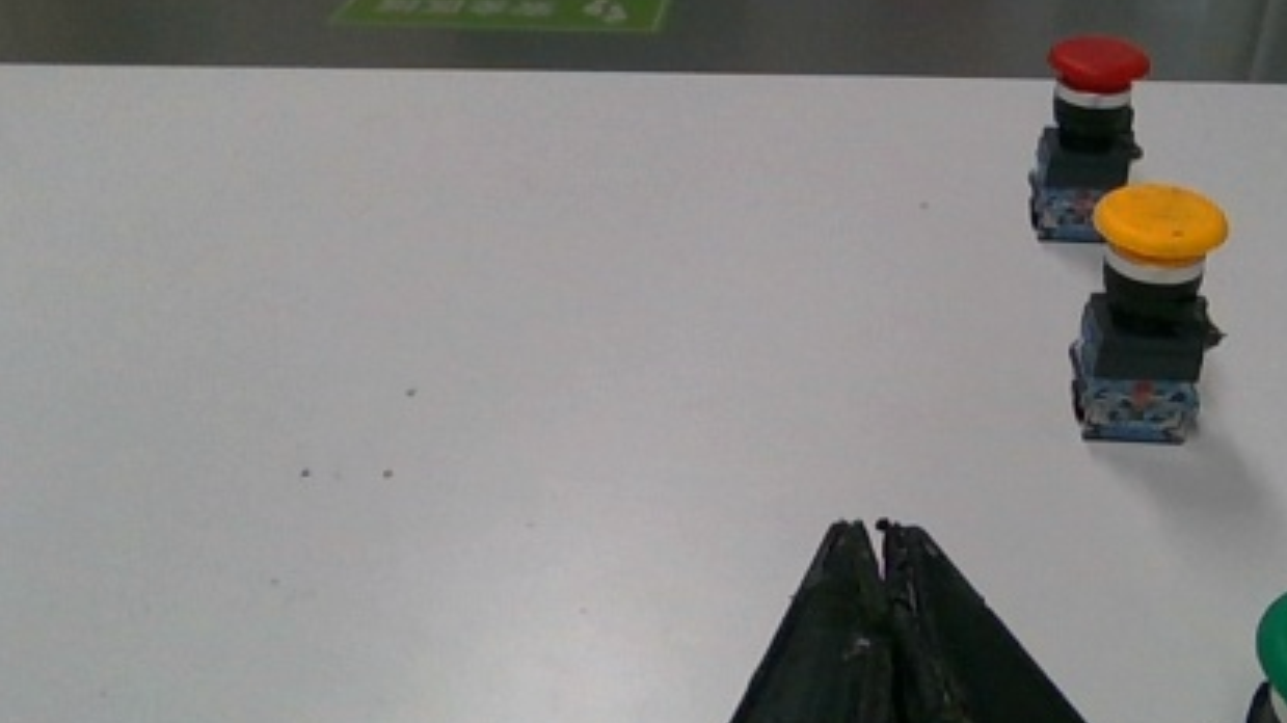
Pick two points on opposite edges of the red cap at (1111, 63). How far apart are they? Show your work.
Actual size ≈ 3.5 cm
Opposite edges: (1051, 63), (1148, 63)
Apparent size = 1148 - 1051 = 97 px
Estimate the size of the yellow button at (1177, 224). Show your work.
Actual size ≈ 3.6 cm
Opposite edges: (1095, 224), (1226, 224)
Apparent size = 1226 - 1095 = 131 px
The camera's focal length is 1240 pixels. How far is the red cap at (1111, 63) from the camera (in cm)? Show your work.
Distance from the camera = focal length * actual size / apparent size = 1240 * 3.5 / 97 = 44.7 cm
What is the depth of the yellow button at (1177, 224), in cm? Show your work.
Distance from the camera = focal length * actual size / apparent size = 1240 * 3.6 / 131 = 34.1 cm
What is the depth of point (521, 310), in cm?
45.2
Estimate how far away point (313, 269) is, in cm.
47.5
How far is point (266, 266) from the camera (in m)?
0.478
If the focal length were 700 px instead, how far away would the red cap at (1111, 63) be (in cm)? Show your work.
Distance from the camera = focal length * actual size / apparent size = 700 * 3.5 / 97 = 25.3 cm
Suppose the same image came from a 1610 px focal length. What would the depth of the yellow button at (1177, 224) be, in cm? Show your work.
Distance from the camera = focal length * actual size / apparent size = 1610 * 3.6 / 131 = 44.2 cm
